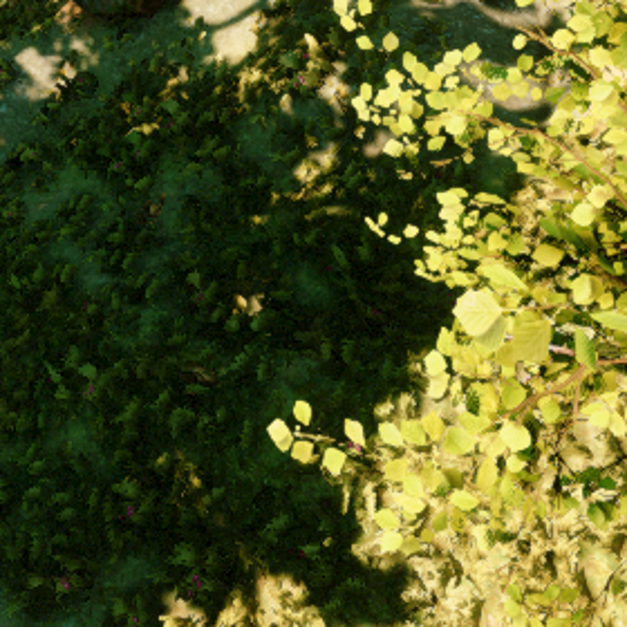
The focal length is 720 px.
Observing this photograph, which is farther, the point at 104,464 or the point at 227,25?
the point at 227,25

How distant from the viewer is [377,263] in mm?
8548

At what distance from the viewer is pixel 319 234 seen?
901 cm

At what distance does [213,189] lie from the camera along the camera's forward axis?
10.1 m

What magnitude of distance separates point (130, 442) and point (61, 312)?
2136 mm

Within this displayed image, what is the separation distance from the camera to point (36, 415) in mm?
9244

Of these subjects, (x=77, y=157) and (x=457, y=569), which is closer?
(x=457, y=569)

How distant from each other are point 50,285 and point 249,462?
13.4ft

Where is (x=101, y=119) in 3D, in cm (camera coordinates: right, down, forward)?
(-353, -322, 1124)

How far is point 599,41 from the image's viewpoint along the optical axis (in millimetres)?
8978

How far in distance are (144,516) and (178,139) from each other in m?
5.18

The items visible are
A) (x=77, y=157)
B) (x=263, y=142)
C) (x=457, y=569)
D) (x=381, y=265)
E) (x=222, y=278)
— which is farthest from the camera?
(x=77, y=157)

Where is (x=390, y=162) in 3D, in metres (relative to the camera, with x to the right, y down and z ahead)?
(0.98, -1.99, 9.17)

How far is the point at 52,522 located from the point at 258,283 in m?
3.68

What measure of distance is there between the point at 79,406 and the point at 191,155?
385 cm

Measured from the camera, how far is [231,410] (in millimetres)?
8020

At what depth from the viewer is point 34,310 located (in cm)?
990

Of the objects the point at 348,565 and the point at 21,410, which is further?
the point at 21,410

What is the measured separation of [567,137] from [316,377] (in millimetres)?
4052

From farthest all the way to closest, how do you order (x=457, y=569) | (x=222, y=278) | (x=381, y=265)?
1. (x=222, y=278)
2. (x=381, y=265)
3. (x=457, y=569)

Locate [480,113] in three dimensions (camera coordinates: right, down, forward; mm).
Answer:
(506, -623, 2174)

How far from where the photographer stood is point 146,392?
846 cm

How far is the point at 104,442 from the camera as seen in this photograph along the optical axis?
873 centimetres
